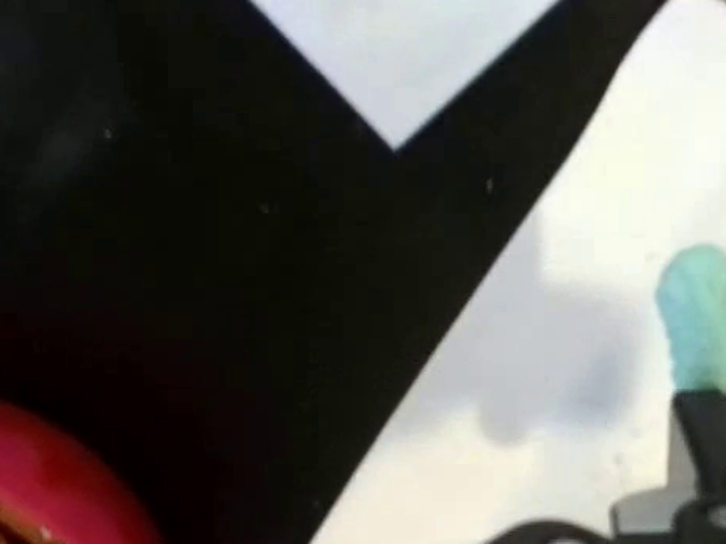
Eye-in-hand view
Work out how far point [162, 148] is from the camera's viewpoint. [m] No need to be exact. 0.24
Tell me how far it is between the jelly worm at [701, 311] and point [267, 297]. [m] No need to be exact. 0.10
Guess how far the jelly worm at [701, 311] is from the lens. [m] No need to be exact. 0.16
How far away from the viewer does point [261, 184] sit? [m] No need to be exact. 0.23
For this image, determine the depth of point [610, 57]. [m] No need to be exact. 0.22
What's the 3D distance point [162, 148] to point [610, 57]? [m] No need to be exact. 0.09
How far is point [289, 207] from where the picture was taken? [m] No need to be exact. 0.24
